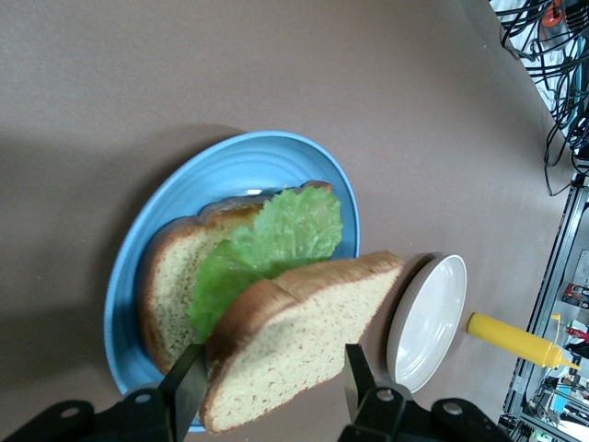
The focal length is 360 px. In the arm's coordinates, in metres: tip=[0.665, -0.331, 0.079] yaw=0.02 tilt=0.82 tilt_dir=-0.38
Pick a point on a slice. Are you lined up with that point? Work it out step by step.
Slice: pixel (274, 345)
Going straight down, the gripper lands at: (257, 346)
Gap right in the picture ≈ 0.012 m
Gap up in the picture ≈ -0.006 m
Picture right, in the arm's axes = (cos(yaw), sin(yaw)) = (cos(0.02), sin(0.02)) = (1.000, 0.020)
Picture up, in the arm's axes = (-sin(yaw), cos(yaw)) = (-0.020, 1.000)
Move = gap right * picture right + gap up * picture up = 0.012 * (1.000, 0.020) + (-0.006) * (-0.020, 1.000) = (0.012, -0.006) m
Target = tip + move = (0.665, -0.331) + (0.012, -0.006) = (0.677, -0.337) m
Length of the move = sqrt(0.012^2 + (-0.006)^2) = 0.013 m
Lined up (within 0.02 m)? 0.013 < 0.02, so yes
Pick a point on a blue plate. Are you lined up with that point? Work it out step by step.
Blue plate: pixel (267, 161)
Going straight down, the gripper lands at: (257, 346)
Gap right in the picture ≈ 0.065 m
Gap up in the picture ≈ 0.072 m
Picture right, in the arm's axes = (cos(yaw), sin(yaw)) = (cos(0.02), sin(0.02)) = (1.000, 0.020)
Picture up, in the arm's axes = (-sin(yaw), cos(yaw)) = (-0.020, 1.000)
Move = gap right * picture right + gap up * picture up = 0.065 * (1.000, 0.020) + 0.072 * (-0.020, 1.000) = (0.064, 0.073) m
Target = tip + move = (0.665, -0.331) + (0.064, 0.073) = (0.729, -0.258) m
Length of the move = sqrt(0.064^2 + 0.073^2) = 0.097 m
Lined up (within 0.02 m)? 0.097 >= 0.02, so no
